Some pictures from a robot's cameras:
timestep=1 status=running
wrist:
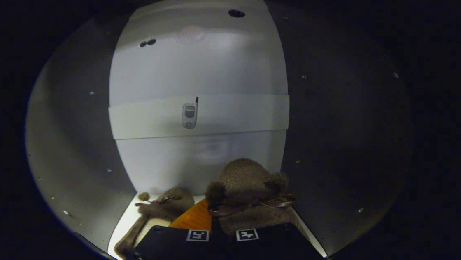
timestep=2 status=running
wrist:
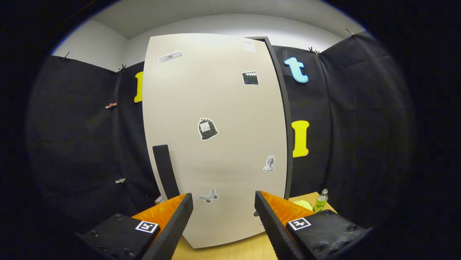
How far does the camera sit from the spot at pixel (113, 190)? roughly 58.2 cm
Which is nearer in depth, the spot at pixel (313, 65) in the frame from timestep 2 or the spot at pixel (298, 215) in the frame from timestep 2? the spot at pixel (298, 215) in the frame from timestep 2
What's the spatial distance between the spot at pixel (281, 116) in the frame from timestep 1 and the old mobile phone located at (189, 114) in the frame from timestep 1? roughly 16.8 cm
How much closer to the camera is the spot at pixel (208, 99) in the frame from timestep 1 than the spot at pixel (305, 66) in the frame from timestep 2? 56.6 cm
